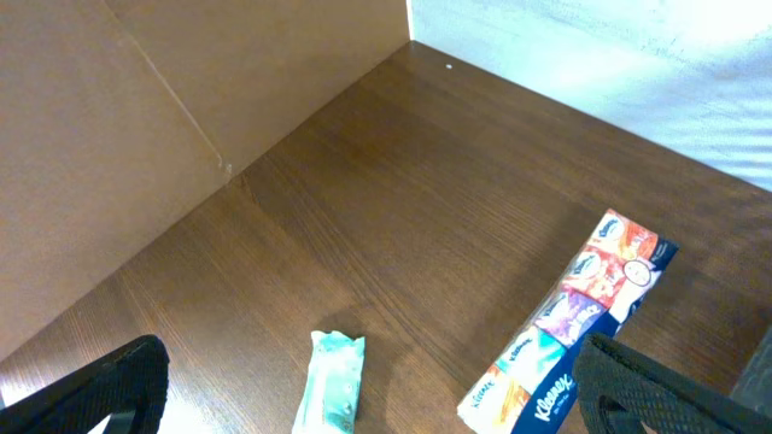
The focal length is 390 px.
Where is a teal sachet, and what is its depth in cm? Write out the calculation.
Location: (331, 385)
Endpoints: (306, 380), (359, 389)
Apparent size = sqrt((359 - 306)^2 + (389 - 380)^2) = 54 px
Real size ≈ 5.6 cm
Depth = focal length * real size / apparent size = 390 * 5.6 / 54 = 40.4 cm
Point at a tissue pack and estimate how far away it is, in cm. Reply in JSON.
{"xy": [579, 326], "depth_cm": 35.6}
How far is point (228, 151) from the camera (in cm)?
57.8
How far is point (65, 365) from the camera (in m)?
0.48
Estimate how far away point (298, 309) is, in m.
0.48
